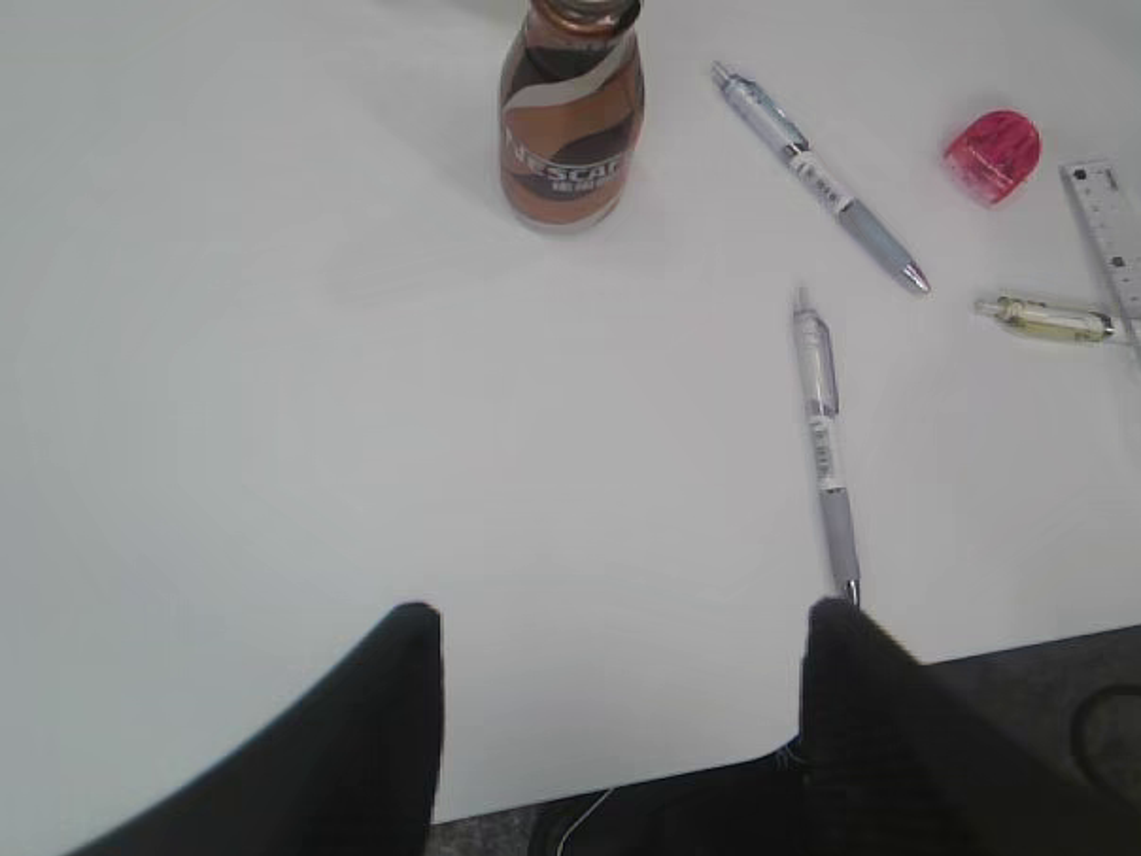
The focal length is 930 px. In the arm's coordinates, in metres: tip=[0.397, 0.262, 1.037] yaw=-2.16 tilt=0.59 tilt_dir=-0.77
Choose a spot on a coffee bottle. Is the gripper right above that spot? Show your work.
Coffee bottle: pixel (573, 102)
Spot straight below the gripper: (536, 633)
Offset right in the image ≈ 0.005 m
Offset up in the image ≈ 0.185 m
Image right, in the arm's axes = (cos(yaw), sin(yaw)) = (cos(-2.16), sin(-2.16)) = (-0.556, -0.831)
Image up, in the arm's axes = (-sin(yaw), cos(yaw)) = (0.831, -0.556)
Move = offset right × image right + offset up × image up = 0.005 × (-0.556, -0.831) + 0.185 × (0.831, -0.556) = (0.151, -0.107) m
Target = tip + move = (0.397, 0.262) + (0.151, -0.107) = (0.548, 0.155) m
Distance to move = √(0.151² + (-0.107)²) = 0.185 m
Lined up (within 0.02 m)? 0.185 ≥ 0.02, so no
